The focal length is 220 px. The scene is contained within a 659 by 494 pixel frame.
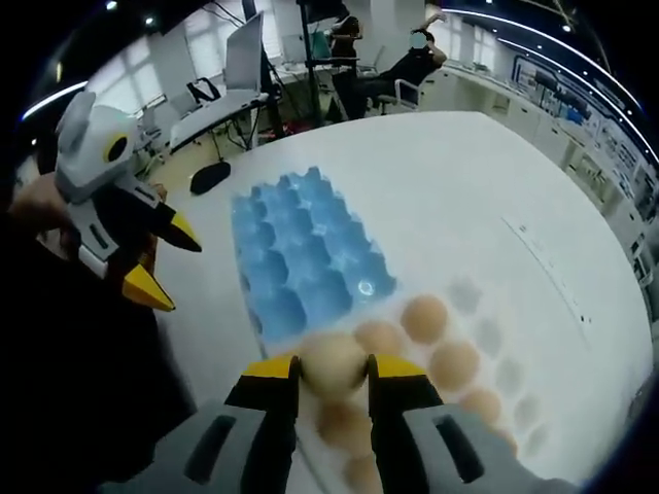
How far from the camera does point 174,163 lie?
7.898ft

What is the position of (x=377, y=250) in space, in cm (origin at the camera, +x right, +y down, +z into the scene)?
(4.7, -0.4, 22.8)

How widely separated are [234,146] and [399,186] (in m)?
2.570

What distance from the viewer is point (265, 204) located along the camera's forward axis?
28.3cm

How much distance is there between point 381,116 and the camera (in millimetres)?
536

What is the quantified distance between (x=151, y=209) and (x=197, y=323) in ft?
0.497

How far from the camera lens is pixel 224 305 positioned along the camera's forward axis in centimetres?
23.9

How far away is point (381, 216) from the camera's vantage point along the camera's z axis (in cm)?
30.1

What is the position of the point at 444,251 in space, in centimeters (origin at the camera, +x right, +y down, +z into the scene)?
(14.6, -0.3, 25.9)

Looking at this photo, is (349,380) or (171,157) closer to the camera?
(349,380)

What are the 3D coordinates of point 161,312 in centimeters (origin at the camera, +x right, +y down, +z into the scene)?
(-25.3, 8.6, 23.6)

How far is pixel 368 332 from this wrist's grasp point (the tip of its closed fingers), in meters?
0.047

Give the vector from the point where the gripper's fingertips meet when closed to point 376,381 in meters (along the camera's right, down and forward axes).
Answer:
(0.006, -0.003, -0.050)

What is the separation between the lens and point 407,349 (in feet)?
0.552

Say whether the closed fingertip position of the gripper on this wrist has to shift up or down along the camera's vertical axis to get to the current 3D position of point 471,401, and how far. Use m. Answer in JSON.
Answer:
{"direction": "down", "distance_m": 0.070}

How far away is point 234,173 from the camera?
1.351 ft

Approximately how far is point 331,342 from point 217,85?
10.001 ft

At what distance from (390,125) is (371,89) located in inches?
52.93

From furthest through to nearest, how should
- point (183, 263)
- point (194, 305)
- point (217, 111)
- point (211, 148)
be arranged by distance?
1. point (211, 148)
2. point (217, 111)
3. point (183, 263)
4. point (194, 305)

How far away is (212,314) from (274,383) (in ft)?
0.677

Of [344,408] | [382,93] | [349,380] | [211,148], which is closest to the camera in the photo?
[349,380]

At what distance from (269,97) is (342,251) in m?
0.518

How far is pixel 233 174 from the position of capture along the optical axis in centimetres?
41.0

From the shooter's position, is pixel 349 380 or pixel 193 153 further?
pixel 193 153

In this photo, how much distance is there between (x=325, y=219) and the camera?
0.272 m

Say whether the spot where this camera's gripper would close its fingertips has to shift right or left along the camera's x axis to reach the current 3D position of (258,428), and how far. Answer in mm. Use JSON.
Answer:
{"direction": "left", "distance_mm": 33}

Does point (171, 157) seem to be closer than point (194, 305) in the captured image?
No
